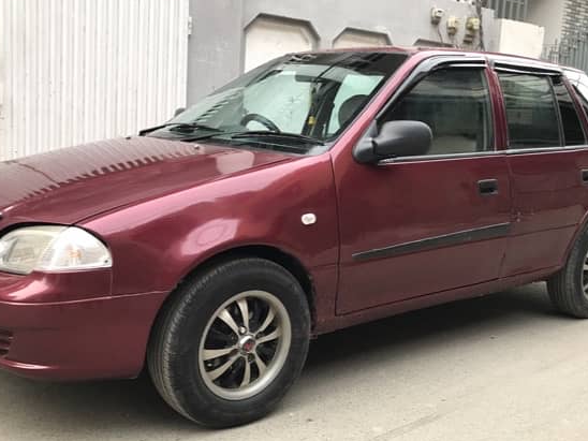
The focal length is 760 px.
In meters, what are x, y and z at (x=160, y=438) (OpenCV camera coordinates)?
(-0.59, 0.96, 3.39)

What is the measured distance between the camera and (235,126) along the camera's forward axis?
168 inches

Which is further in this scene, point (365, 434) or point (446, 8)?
point (446, 8)

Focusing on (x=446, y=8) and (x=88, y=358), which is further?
(x=446, y=8)

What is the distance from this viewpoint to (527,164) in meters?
4.65

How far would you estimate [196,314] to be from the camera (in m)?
3.21

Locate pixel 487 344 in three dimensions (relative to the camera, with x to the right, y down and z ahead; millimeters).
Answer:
(1253, 805, 4842)

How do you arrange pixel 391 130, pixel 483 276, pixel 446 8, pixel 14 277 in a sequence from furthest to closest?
pixel 446 8 > pixel 483 276 > pixel 391 130 > pixel 14 277

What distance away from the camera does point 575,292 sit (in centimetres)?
528

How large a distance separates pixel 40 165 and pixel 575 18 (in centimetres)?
1393

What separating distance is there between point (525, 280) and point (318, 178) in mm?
1986

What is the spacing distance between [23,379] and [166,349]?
1190 millimetres

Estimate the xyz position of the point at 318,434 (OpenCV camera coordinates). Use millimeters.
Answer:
(112, 984, 3488)

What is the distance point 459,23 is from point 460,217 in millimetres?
7831

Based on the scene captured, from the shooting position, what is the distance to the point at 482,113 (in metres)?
4.50

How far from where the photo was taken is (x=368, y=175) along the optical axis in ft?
12.5

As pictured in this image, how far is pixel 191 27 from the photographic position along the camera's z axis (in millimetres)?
8546

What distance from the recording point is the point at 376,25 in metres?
10.3

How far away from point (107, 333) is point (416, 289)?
177 centimetres

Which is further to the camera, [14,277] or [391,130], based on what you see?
[391,130]

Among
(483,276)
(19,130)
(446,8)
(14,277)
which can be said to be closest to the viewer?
(14,277)

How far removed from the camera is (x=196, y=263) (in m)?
3.20

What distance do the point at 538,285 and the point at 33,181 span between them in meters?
4.45
